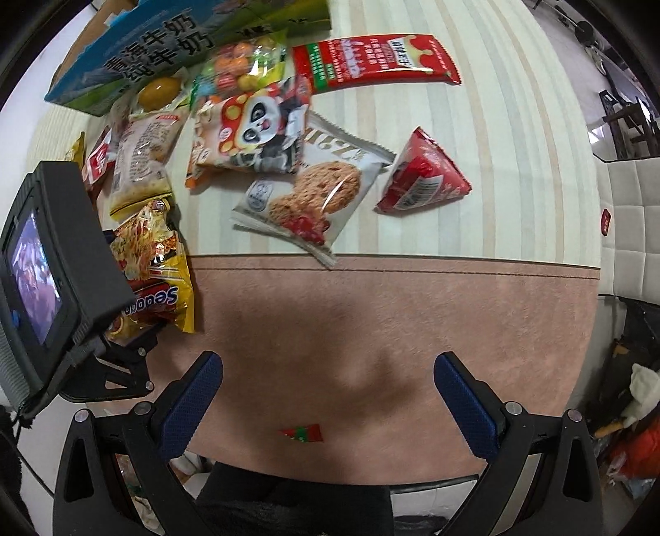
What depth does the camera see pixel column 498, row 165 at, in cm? 16.1 cm.
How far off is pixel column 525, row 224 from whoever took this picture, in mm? 166 mm.
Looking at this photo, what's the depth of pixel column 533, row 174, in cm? 15.6 cm.
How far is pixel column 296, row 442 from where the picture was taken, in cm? 22.5 cm.
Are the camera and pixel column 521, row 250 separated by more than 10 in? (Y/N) N.
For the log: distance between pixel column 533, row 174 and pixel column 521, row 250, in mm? 71 mm.
